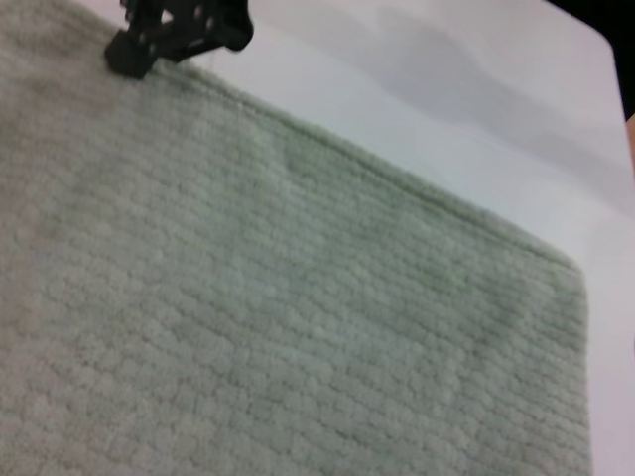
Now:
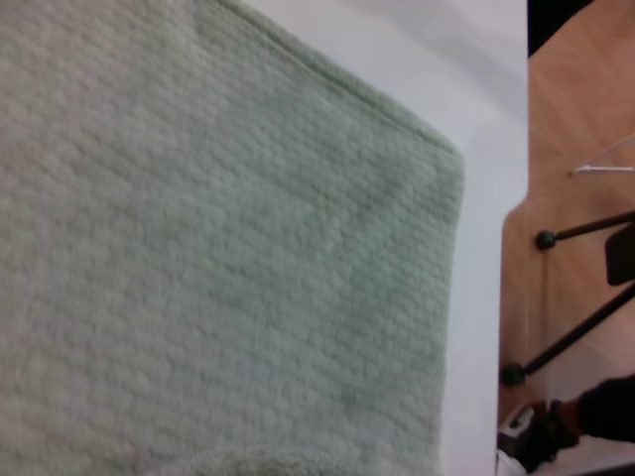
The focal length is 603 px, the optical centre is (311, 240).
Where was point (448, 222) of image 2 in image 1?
[577, 350]
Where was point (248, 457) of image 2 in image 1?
out of view
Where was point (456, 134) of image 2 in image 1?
[567, 242]
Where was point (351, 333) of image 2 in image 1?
out of view
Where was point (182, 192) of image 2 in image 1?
[284, 348]
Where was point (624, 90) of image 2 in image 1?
out of view
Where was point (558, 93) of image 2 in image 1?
out of view
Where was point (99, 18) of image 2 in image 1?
[194, 167]
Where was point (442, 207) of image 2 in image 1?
[566, 333]
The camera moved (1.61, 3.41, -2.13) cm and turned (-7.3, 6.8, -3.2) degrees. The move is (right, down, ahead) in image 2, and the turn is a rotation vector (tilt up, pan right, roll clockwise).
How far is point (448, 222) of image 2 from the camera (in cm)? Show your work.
Same point in image 1: (577, 350)
Lens distortion: small
With the camera's turn undone = (577, 350) rotated by (7.3, -6.8, 3.2) degrees = (488, 281)
Parallax in y = 281 - 222 = 59 px
Pixels from centre = 281 - 240 = 41 px
Depth = (focal length * move down - pixels from centre * move ahead) / parallax = (603 * 3.41 - 41 * (-2.13)) / 59 = (2056.23 - (-87.33)) / 59 = 2143.56 / 59 = 36.3 cm
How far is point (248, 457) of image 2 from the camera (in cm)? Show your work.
Same point in image 1: out of view, so can't triangulate
Estimated depth ~ 24.3 cm
